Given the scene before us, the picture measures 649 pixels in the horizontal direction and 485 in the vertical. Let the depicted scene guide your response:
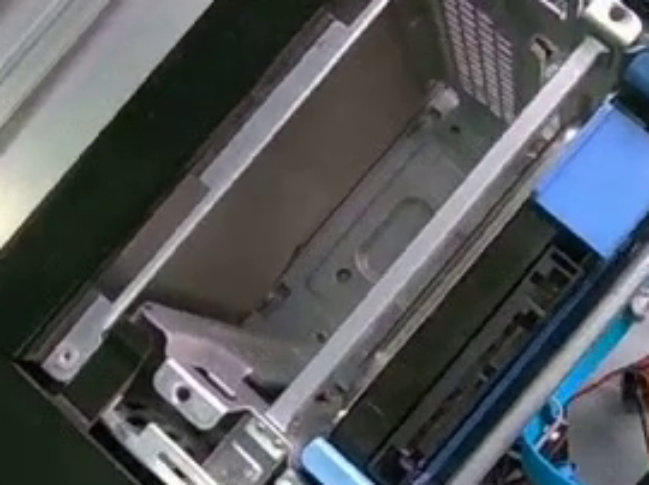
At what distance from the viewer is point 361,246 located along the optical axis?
36.3 centimetres

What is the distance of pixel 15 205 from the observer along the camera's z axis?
1.312 feet

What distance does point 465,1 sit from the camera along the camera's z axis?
0.846ft

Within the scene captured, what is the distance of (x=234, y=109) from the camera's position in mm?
198

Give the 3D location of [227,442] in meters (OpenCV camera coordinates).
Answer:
(-0.020, 0.042, 0.202)

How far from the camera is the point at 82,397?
19.9 centimetres

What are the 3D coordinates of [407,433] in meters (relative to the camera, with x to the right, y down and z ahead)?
(0.018, 0.040, 0.199)

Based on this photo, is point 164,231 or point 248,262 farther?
point 248,262

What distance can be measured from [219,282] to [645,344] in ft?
0.50

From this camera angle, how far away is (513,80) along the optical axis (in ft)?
0.94

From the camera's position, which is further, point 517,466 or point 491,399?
point 517,466

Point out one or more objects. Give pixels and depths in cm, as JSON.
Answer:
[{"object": "disk", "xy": [479, 356], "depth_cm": 19.9}]

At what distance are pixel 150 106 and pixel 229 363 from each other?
0.07 meters

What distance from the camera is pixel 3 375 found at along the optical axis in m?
0.20

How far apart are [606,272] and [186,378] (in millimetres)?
93

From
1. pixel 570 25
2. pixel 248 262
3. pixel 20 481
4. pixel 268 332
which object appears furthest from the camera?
pixel 268 332

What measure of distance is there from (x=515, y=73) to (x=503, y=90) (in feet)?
0.08

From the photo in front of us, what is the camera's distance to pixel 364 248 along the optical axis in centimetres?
36.3
